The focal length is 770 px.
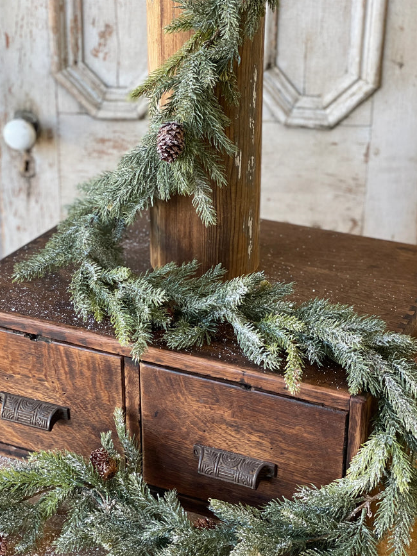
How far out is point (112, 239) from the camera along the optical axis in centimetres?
102

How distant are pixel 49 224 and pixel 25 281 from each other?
62 centimetres

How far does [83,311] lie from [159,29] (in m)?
0.34

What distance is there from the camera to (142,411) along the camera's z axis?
889 millimetres

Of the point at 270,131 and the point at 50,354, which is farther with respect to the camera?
the point at 270,131

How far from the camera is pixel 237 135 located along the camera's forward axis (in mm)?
909

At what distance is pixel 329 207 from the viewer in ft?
4.94

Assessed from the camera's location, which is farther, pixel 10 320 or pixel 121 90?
pixel 121 90

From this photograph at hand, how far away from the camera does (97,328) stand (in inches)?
34.7

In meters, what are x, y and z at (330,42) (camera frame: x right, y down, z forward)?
(0.22, -0.42, 1.38)

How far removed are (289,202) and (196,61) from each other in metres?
0.71

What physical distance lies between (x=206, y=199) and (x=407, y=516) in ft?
1.28

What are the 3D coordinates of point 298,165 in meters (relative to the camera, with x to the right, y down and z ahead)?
(0.17, -0.22, 1.48)

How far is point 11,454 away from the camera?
3.25 ft

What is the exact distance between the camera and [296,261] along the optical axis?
1.09 m

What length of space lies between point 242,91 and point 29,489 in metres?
0.51

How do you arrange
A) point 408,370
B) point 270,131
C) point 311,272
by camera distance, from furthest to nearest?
1. point 270,131
2. point 311,272
3. point 408,370

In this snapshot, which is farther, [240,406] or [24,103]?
[24,103]

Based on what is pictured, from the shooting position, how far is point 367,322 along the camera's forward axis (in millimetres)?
815

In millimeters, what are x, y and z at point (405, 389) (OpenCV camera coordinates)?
(195, 111, 770)

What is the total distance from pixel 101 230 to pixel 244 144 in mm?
221

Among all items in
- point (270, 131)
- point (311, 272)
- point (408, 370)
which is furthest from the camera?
point (270, 131)

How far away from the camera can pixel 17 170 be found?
1572 mm
